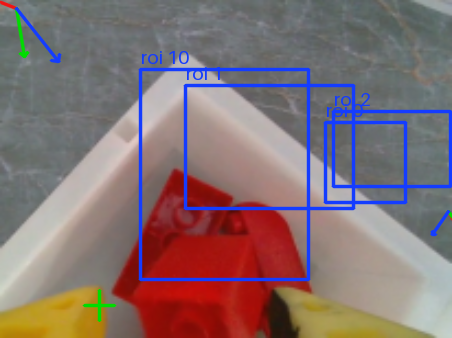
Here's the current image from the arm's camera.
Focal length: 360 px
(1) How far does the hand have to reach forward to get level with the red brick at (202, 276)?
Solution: 2.2cm.
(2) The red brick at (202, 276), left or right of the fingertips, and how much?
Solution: Right by 0.6cm.
